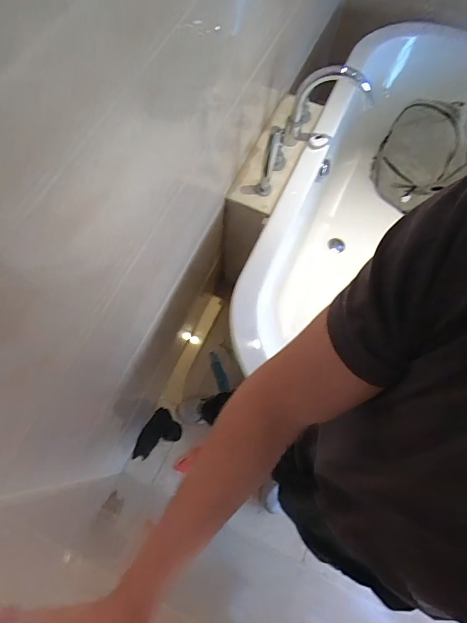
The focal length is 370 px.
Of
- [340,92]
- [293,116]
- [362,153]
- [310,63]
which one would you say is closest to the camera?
[293,116]

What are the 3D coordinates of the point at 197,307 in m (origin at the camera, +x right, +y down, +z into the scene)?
(-0.159, -0.018, 1.618)

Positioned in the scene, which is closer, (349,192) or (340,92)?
(340,92)

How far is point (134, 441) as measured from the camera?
1.33 m

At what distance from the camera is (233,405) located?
1.241ft

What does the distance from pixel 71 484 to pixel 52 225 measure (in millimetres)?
903

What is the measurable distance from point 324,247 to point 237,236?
0.39m

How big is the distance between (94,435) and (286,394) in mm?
1107

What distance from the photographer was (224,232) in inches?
49.11

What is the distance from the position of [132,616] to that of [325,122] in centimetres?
140.7

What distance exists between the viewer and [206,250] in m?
1.33

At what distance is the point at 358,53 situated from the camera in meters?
1.34

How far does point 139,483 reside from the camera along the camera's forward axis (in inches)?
50.49

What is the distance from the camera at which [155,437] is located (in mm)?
1353

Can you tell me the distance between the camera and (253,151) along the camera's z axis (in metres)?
1.12

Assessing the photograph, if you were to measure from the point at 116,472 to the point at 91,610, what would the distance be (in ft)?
3.46

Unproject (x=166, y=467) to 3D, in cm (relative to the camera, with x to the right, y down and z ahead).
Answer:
(-24.0, 55.8, 131.9)

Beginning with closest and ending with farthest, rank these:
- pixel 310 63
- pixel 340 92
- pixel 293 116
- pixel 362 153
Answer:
pixel 293 116 < pixel 340 92 < pixel 310 63 < pixel 362 153

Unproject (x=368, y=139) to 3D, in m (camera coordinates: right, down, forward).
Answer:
(0.560, -0.712, 1.527)

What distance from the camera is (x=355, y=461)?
1.435ft

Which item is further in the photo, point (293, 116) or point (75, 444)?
point (75, 444)

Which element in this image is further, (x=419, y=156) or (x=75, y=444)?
(x=419, y=156)

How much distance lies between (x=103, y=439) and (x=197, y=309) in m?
0.64
